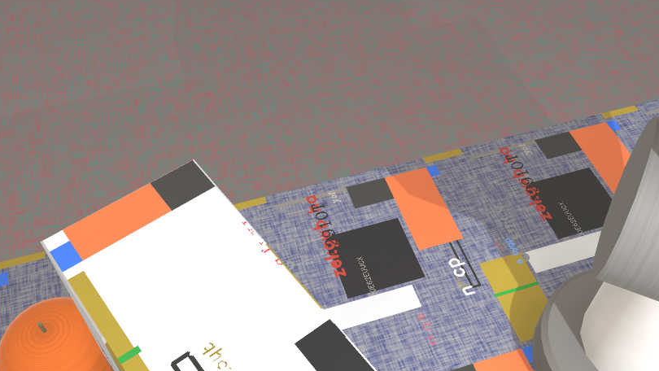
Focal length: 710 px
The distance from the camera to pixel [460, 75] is 68 inches.
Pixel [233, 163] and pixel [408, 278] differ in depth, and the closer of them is pixel [408, 278].
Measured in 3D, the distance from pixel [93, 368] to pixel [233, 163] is 44 inches.
